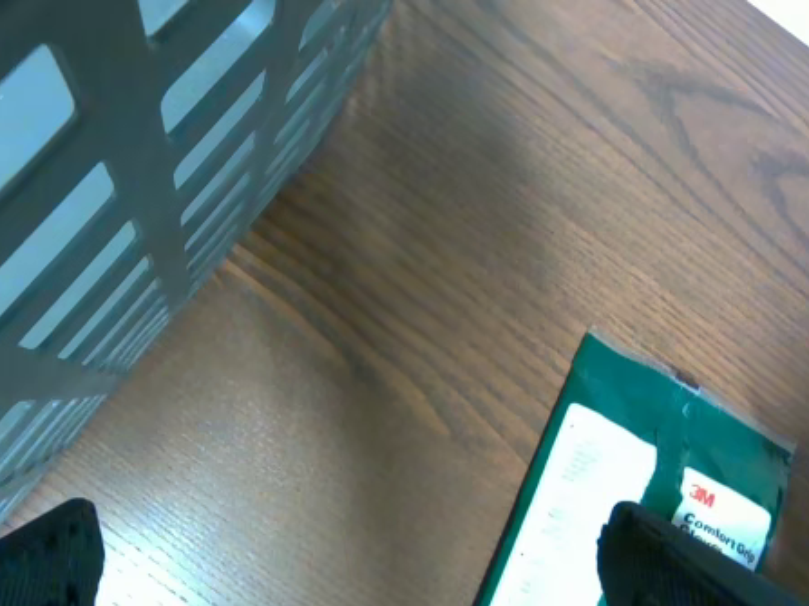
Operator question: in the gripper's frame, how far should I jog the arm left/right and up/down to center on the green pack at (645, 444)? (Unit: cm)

Right: 15.5 cm, then down: 11.5 cm

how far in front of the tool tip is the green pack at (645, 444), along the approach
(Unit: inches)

About 6.9 in

